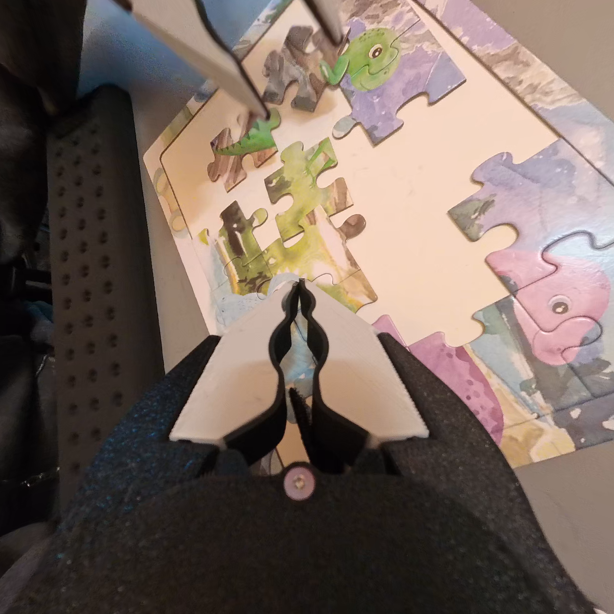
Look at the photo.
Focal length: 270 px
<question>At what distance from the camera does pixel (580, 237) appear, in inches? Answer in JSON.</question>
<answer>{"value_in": 4.2}</answer>
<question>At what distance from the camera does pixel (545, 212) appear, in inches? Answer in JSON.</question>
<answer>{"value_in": 4.4}</answer>
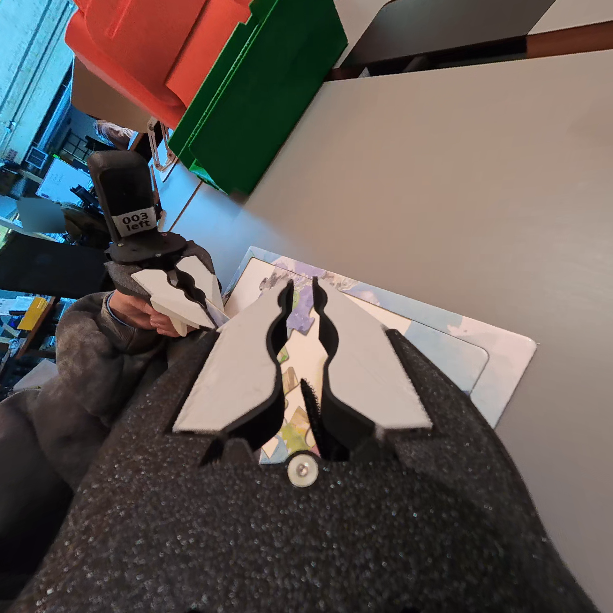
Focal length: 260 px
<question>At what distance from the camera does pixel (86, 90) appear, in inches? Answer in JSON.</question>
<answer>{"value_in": 31.2}</answer>
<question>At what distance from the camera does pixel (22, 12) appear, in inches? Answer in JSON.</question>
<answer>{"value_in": 154.3}</answer>
